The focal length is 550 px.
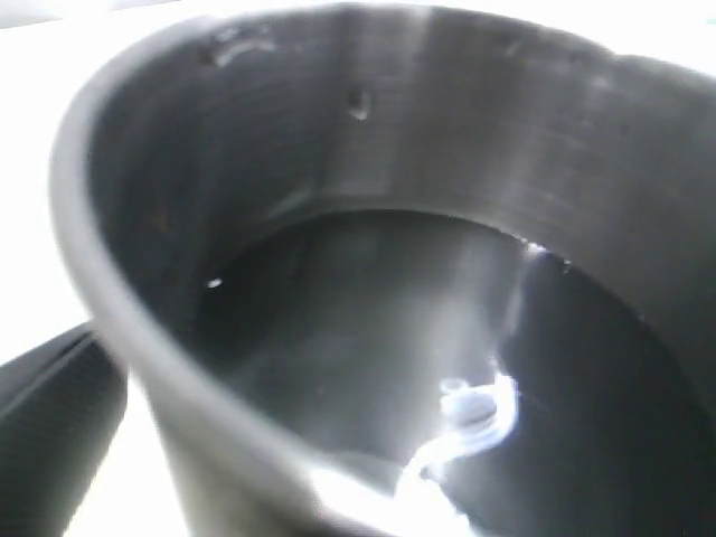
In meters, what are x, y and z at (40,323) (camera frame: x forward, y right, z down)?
(0.204, -0.115, 0.030)

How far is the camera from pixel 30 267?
224mm

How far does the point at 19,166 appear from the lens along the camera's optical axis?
277mm

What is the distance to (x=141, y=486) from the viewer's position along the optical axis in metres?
0.162

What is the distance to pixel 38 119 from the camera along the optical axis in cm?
31.4

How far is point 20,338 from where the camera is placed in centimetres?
19.7

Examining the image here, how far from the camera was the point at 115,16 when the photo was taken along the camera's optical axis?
0.451 m

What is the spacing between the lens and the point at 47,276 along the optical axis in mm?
222

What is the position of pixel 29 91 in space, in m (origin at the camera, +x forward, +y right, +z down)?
(0.338, -0.198, -0.092)

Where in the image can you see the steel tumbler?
(370, 257)

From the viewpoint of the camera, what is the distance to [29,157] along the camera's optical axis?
0.932ft
